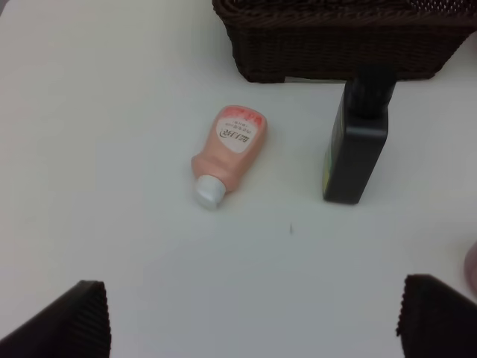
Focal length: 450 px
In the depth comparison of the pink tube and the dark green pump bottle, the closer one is the dark green pump bottle.
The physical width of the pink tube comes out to 4.8 cm.
